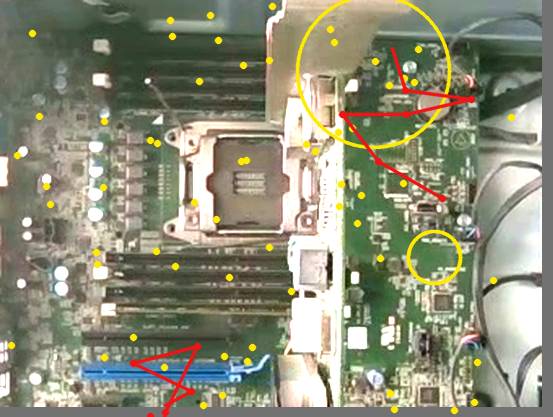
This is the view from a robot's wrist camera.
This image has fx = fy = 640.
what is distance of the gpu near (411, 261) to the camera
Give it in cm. ~40 centimetres.
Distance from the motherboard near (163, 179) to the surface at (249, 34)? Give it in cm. ~10 centimetres.
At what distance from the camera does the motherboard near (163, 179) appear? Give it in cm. ~40 centimetres.
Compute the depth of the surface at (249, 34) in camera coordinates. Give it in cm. ~41 centimetres.
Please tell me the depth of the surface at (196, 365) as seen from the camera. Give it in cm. ~38 centimetres.
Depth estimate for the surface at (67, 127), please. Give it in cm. ~40 centimetres.
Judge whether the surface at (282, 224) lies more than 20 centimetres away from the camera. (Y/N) Y.
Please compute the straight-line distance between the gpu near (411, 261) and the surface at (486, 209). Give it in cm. ~6 centimetres.
